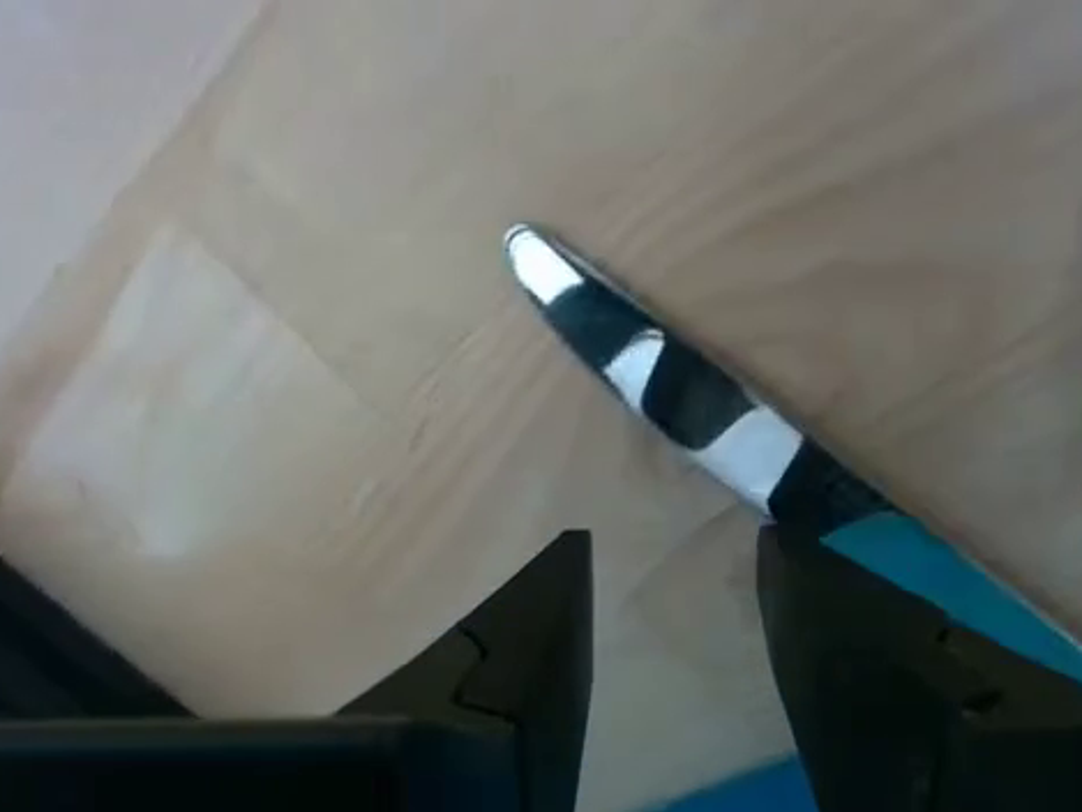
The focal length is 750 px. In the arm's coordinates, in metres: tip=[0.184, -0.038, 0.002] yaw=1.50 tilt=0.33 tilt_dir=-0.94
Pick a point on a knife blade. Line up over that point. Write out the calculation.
Knife blade: pixel (649, 379)
Spot straight below the gripper: (691, 471)
Gap right in the picture ≈ -0.006 m
Gap up in the picture ≈ 0.019 m
Picture right, in the arm's axes = (cos(yaw), sin(yaw)) = (cos(1.50), sin(1.50)) = (0.071, 0.997)
Picture up, in the arm's axes = (-sin(yaw), cos(yaw)) = (-0.997, 0.071)
Move = gap right × picture right + gap up × picture up = -0.006 × (0.071, 0.997) + 0.019 × (-0.997, 0.071) = (-0.019, -0.005) m
Target = tip + move = (0.184, -0.038) + (-0.019, -0.005) = (0.165, -0.043) m
Length of the move = √((-0.019)² + (-0.005)²) = 0.01965 m
Already lined up (within 0.02 m)? 0.01965 < 0.02, so yes
